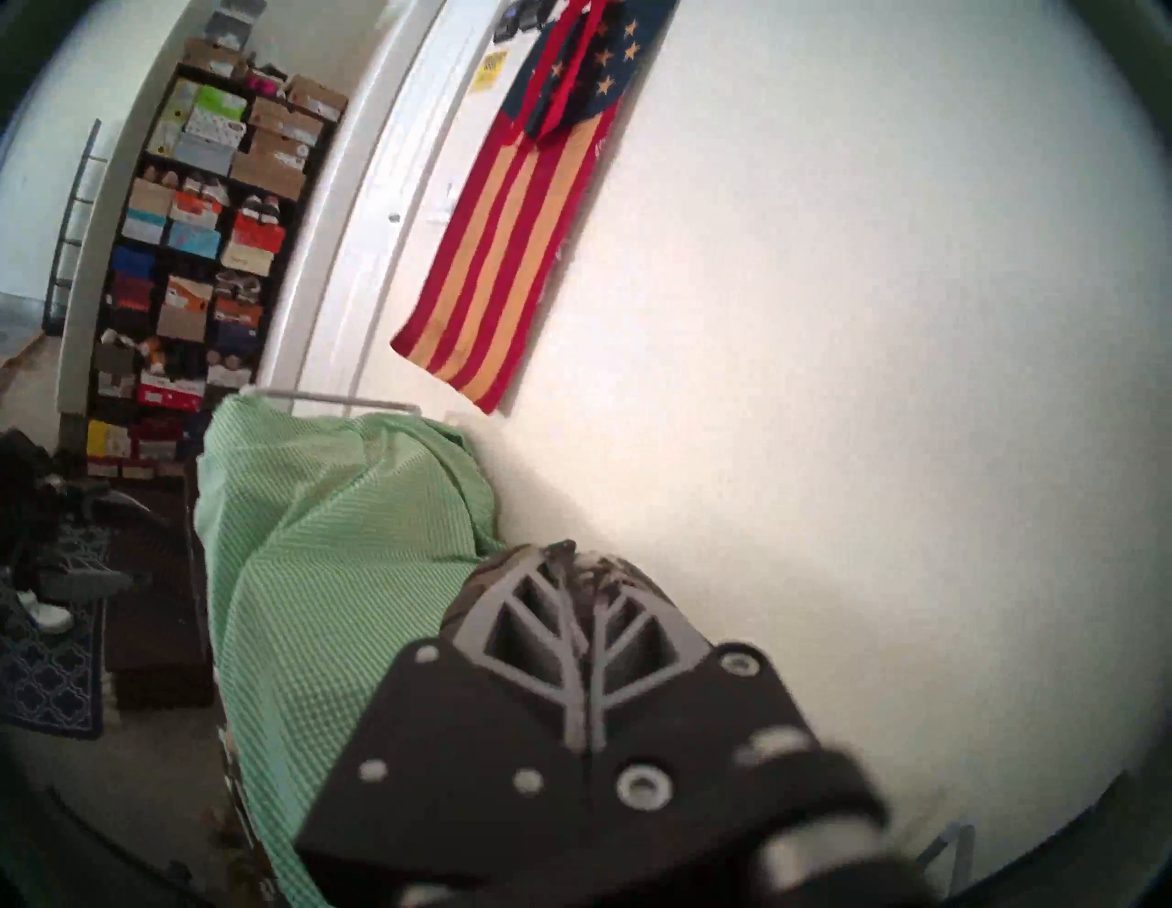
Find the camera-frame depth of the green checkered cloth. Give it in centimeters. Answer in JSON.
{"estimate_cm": 40.8}
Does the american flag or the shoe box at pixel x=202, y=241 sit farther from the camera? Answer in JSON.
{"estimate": "shoe box"}
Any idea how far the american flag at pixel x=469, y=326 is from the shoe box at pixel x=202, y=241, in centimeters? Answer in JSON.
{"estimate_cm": 166.0}
